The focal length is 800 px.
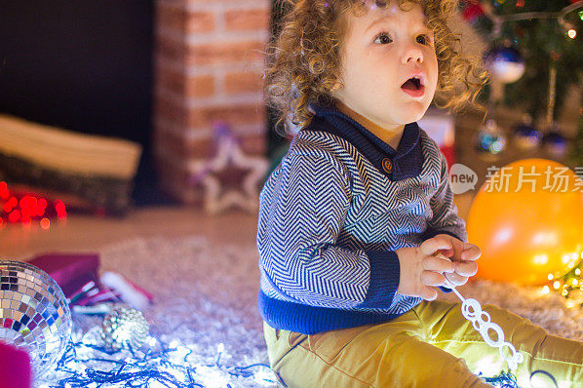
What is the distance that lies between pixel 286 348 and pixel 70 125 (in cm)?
134

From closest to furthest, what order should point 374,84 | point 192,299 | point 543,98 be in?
point 374,84 → point 192,299 → point 543,98

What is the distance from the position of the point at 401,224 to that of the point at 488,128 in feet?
2.42

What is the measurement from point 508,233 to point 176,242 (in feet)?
2.40

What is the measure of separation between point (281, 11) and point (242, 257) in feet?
2.02

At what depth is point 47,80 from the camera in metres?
2.18

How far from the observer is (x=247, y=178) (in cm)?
210

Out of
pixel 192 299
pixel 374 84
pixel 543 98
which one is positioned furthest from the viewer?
pixel 543 98

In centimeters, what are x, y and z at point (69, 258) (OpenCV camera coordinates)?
(-38, 11, 138)

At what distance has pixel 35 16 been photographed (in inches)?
83.3

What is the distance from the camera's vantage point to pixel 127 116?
2.31 meters

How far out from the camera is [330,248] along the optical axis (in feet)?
3.40

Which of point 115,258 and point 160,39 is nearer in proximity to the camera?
point 115,258

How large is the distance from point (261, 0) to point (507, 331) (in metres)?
1.26

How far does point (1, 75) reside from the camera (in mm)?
2131

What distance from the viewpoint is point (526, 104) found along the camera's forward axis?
7.91 ft

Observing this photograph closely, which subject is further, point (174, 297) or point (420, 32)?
point (174, 297)

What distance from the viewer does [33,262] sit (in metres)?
1.36

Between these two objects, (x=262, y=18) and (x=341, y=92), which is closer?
(x=341, y=92)

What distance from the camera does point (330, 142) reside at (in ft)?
3.57

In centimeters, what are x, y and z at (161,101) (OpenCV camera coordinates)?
(-37, -26, 228)

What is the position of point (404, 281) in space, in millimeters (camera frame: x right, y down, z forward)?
(145, 113, 1042)

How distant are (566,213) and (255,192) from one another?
2.87ft
